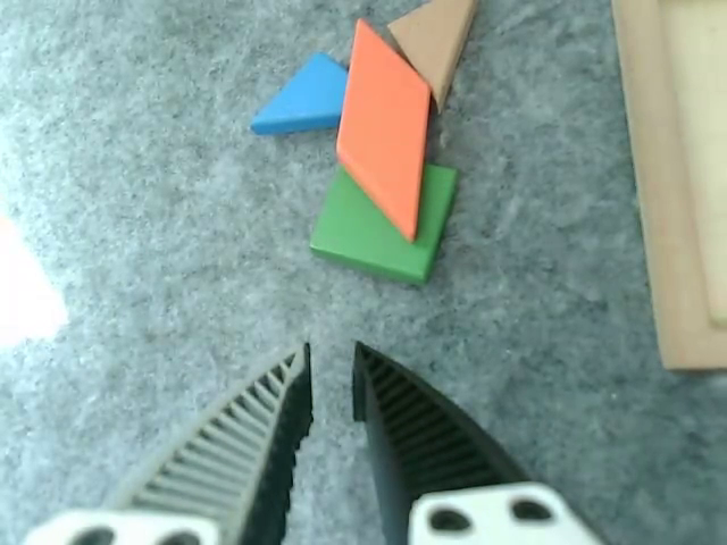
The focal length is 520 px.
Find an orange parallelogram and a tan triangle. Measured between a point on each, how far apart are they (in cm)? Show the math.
Orange parallelogram: at (384, 124), depth ~ 14.7 cm
Tan triangle: at (436, 35), depth ~ 15.1 cm
Difference in the image plane ~ 3.1 cm
Depth difference = 15.1 - 14.7 = 0.4 cm
Total distance = sqrt(difference in the image plane**2 + depth difference**2) = sqrt(3.1**2 + 0.4**2) = 3.1 cm
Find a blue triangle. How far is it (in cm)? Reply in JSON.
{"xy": [299, 99], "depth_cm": 15.4}
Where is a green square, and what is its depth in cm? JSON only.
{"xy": [364, 232], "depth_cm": 14.3}
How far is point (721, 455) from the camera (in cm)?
12.4
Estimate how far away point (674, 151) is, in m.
0.138
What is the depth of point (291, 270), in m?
0.150
